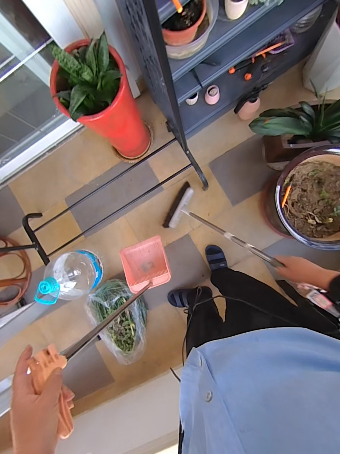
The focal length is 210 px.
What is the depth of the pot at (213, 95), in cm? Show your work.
Opposite edges: (212, 84), (212, 105)
Actual span ≈ 10.5 cm
Span in the image = 105 - 84 = 21 px
Depth = focal length * actual span / span in the image = 210 * 10.5 / 21 = 105.0 cm
